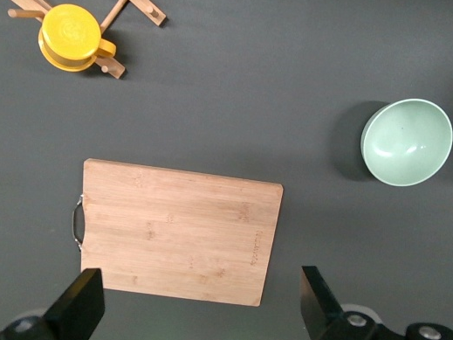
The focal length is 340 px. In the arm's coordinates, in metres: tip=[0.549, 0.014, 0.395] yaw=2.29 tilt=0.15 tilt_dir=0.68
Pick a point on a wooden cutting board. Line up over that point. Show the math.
Wooden cutting board: pixel (175, 233)
Spot straight below the gripper: (219, 139)
Gap right in the image ≈ -0.079 m
Gap up in the image ≈ -0.162 m
Image right, in the arm's axes = (cos(yaw), sin(yaw)) = (cos(2.29), sin(2.29)) = (-0.659, 0.752)
Image up, in the arm's axes = (-sin(yaw), cos(yaw)) = (-0.752, -0.659)
Move = gap right * image right + gap up * image up = -0.079 * (-0.659, 0.752) + (-0.162) * (-0.752, -0.659) = (0.174, 0.047) m
New position = tip + move = (0.549, 0.014) + (0.174, 0.047) = (0.723, 0.061) m
Length of the move = sqrt(0.174^2 + 0.047^2) = 0.180 m
Lined up before the move (within 0.02 m)? 0.180 >= 0.02, so no
